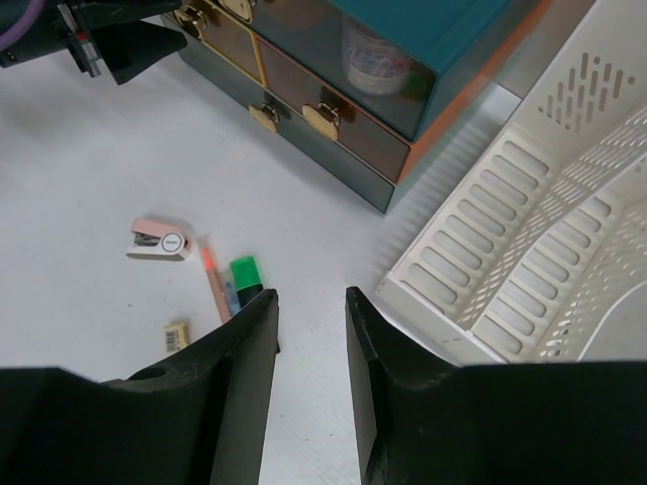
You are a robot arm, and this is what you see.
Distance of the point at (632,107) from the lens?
roughly 350 mm

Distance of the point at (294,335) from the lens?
roughly 411 mm

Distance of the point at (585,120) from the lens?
roughly 392 mm

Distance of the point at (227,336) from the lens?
roughly 96 mm

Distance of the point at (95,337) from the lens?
roughly 412 mm

